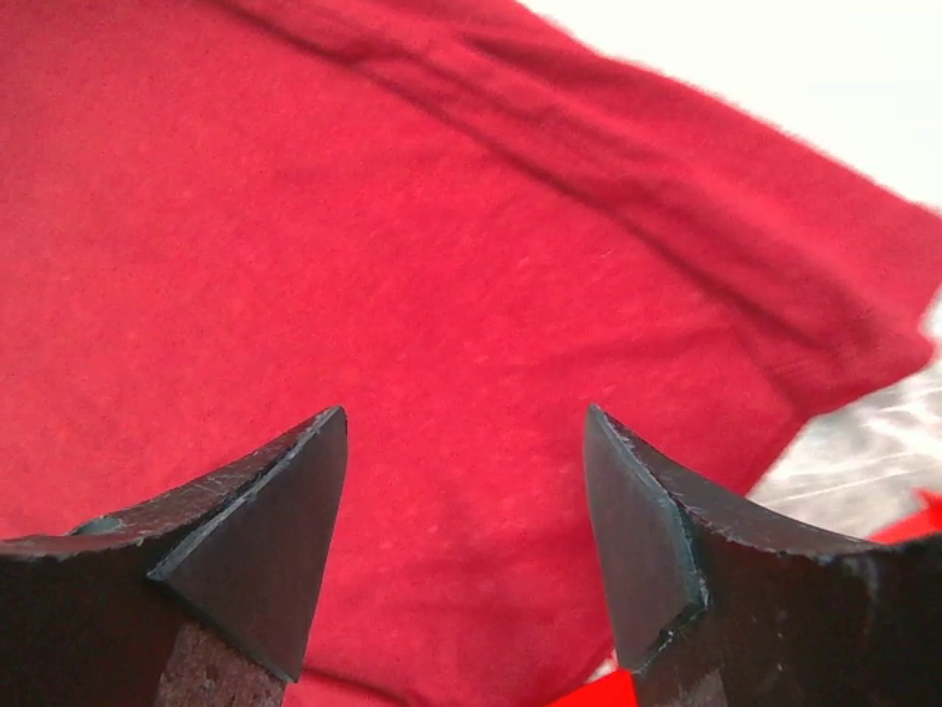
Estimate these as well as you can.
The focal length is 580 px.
- Estimate the left/right move needed to align the gripper with the fabric at pixel column 452, row 224. Answer in metres. A rough figure will do. Count left as positive.
= 0.01
